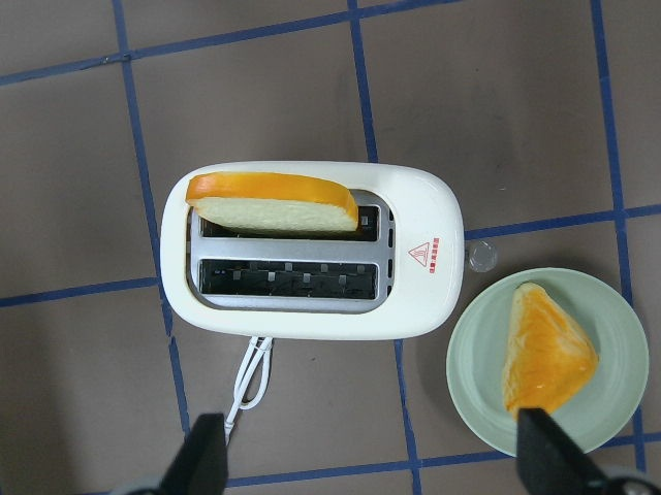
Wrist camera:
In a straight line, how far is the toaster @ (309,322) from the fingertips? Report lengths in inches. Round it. approx. 7 inches
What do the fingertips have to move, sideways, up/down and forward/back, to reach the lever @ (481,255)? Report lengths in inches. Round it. right by 4 inches, up by 1 inch, forward by 8 inches
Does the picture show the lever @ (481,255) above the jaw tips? yes
